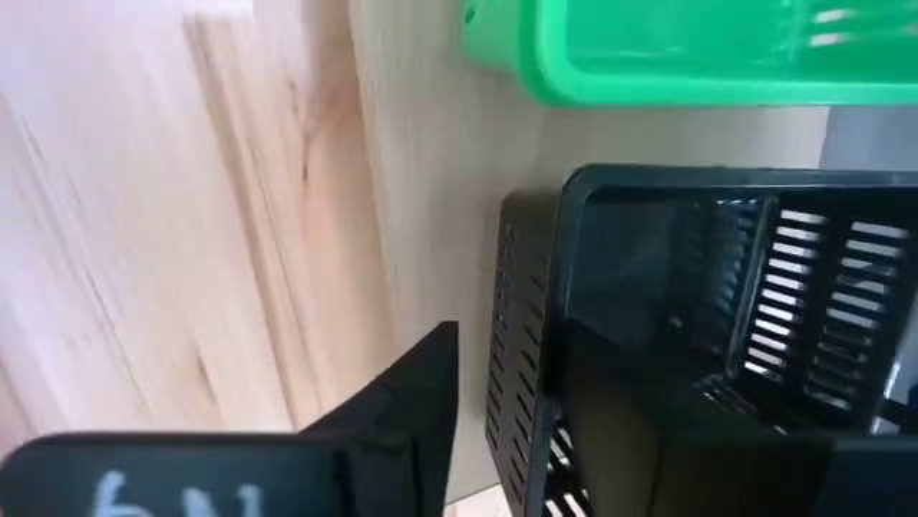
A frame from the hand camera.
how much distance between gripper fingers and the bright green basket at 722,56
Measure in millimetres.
146 millimetres.

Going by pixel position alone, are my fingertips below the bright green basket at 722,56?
Yes.

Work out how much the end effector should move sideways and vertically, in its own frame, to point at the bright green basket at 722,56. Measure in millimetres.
Right by 89 millimetres; up by 67 millimetres.

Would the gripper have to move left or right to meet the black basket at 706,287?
Right.

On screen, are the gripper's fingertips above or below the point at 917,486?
Above.

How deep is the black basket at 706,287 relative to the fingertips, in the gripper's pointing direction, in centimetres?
8.8 centimetres.

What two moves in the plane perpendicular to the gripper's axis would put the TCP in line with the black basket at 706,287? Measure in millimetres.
Right by 96 millimetres; down by 26 millimetres.

